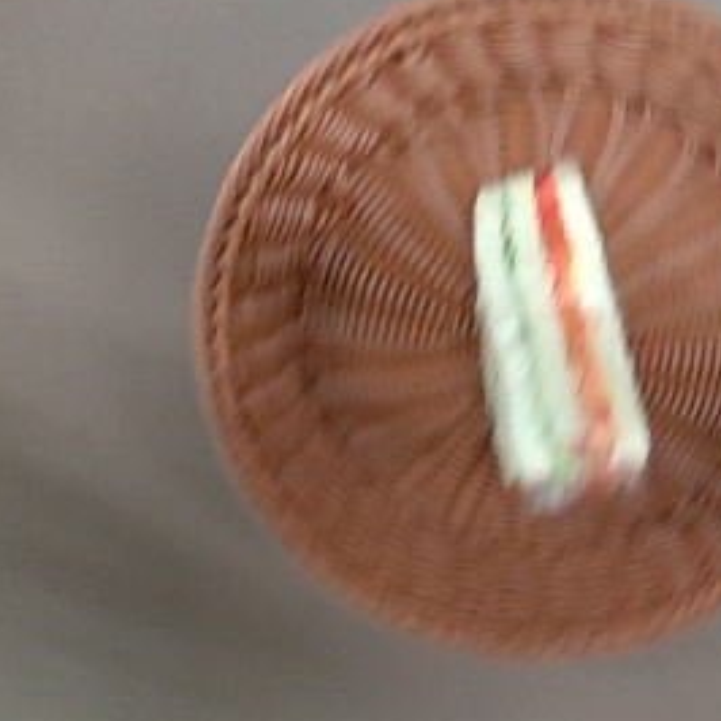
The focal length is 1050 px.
If you rescaled a life-size picture of the sandwich to the real size of the basket at pixel (321, 451), would it get smaller?
Answer:
No.
Moving the sandwich which way, left or right, would make it more off-centre in the picture?
Answer:
Right.
If the sandwich and the basket at pixel (321, 451) were each laid flat in a case, which would need the shorter case, the basket at pixel (321, 451) or the sandwich?
Answer:
The sandwich.
